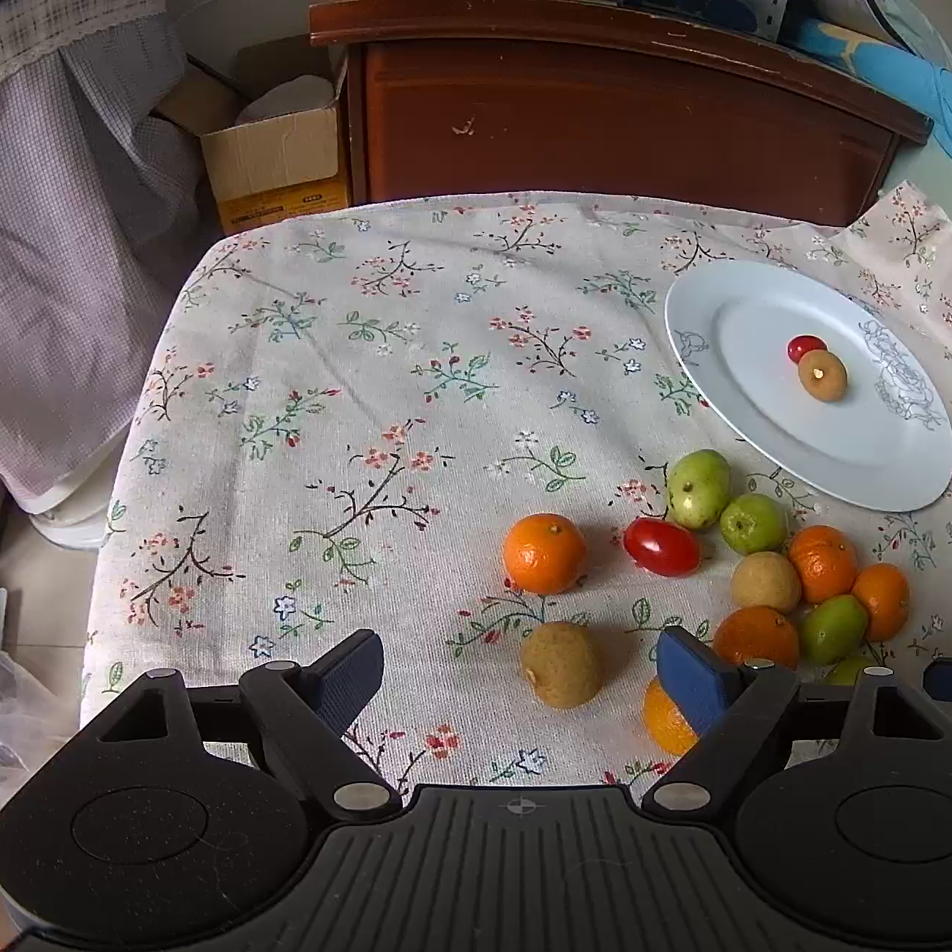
Q1. Which half of a non-mirrored copy of this photo contains the white plate at pixel (878, 447), left or right?
A1. right

Q2. Suppose a robot must pull the white plate at pixel (878, 447), not push it, so it ends up further off-centre in the image. Which side of the white plate at pixel (878, 447) should the gripper hold, left or right?
A2. right

Q3. Which half of the frame is the better place to drop a tool that must not touch the part of the cardboard box at pixel (284, 166), right or left?
A3. right

